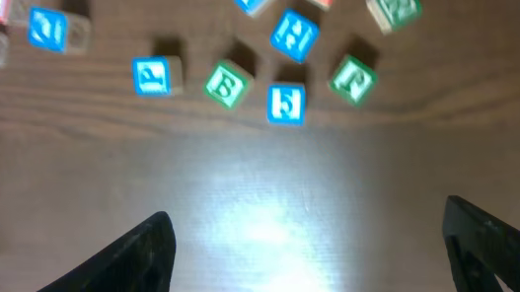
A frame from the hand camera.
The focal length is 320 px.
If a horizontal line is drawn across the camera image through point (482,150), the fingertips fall below it.
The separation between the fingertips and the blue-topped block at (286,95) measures 176 mm.
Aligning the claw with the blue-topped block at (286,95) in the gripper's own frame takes 10 mm left and 25 mm down.
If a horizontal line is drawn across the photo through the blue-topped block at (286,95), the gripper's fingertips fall below it.
